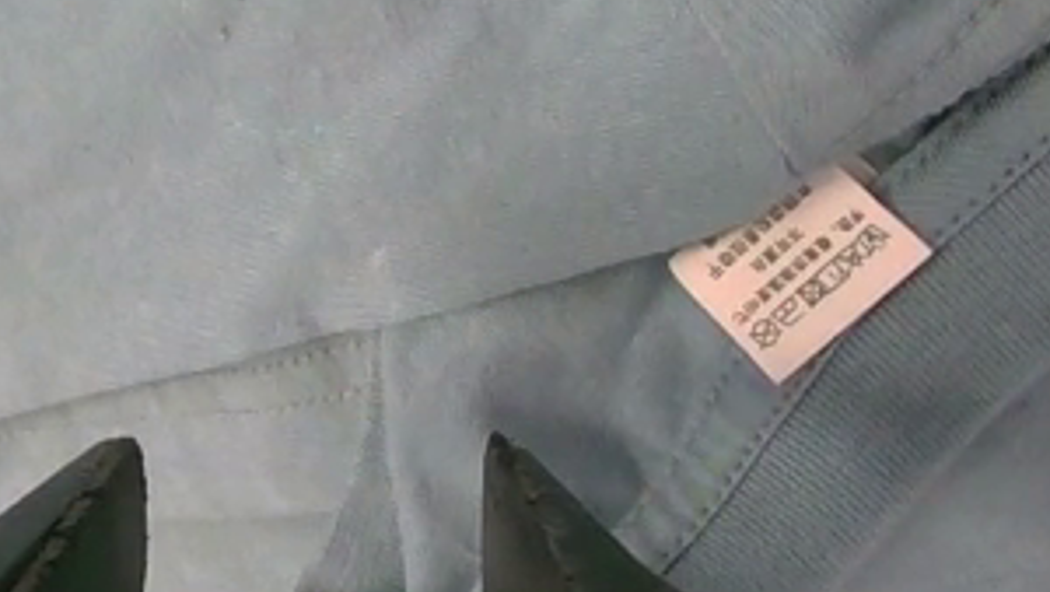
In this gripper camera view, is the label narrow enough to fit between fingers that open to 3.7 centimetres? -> yes
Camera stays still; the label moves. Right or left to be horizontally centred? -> left
